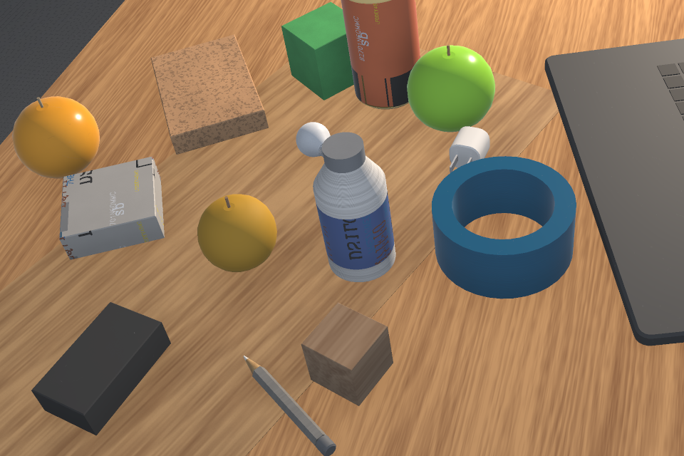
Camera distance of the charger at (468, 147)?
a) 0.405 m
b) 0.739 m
b
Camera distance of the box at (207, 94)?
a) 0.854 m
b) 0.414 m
a
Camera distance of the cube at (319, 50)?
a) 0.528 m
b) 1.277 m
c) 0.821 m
c
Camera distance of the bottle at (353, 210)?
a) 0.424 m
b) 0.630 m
b
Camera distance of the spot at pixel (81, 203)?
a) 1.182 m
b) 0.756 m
b
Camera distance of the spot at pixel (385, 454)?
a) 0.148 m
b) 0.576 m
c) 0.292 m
b
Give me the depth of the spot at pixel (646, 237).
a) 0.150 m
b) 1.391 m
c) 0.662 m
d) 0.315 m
c
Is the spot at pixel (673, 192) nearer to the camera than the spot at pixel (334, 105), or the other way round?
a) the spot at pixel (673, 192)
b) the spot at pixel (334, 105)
a
